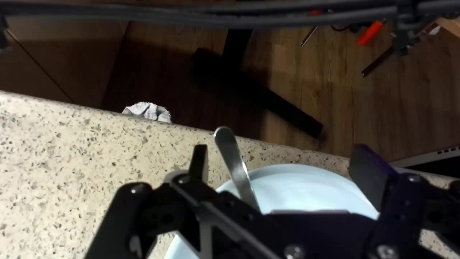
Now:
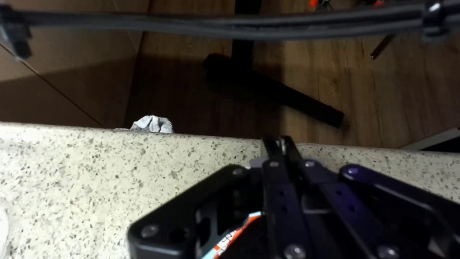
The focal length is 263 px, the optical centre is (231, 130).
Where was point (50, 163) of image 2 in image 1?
[37, 141]
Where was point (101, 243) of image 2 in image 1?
[90, 236]
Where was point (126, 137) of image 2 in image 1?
[127, 122]
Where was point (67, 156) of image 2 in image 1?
[58, 135]
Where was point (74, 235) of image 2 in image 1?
[59, 224]
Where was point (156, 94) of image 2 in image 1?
[138, 81]
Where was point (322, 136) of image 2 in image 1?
[300, 144]
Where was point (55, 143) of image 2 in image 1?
[45, 119]
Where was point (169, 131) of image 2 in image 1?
[168, 121]
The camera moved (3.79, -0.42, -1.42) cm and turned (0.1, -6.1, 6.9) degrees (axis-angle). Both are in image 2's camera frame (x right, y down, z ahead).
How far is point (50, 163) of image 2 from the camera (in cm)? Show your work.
Match in image 1: (37, 141)
Lens distortion: small
Corrected for the turn = (37, 141) rotated by (-0.1, 6.1, -6.9) degrees = (80, 161)
Parallax in x = 80 - 50 = 30 px
Pixels from centre = 80 - 231 = -151 px
Depth = (focal length * move right - pixels from centre * move ahead) / parallax = (263 * 3.79 - (-151) * (-1.42)) / 30 = (996.77 - 214.42) / 30 = 782.35 / 30 = 26.1 cm
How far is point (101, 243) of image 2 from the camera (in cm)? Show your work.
Match in image 1: (90, 236)
Lens distortion: small
Corrected for the turn = (90, 236) rotated by (-0.1, 6.1, -6.9) degrees = (137, 245)
Parallax in x = 137 - 101 = 36 px
Pixels from centre = 137 - 231 = -94 px
Depth = (focal length * move right - pixels from centre * move ahead) / parallax = (263 * 3.79 - (-94) * (-1.42)) / 36 = (996.77 - 133.48) / 36 = 863.29 / 36 = 24.0 cm
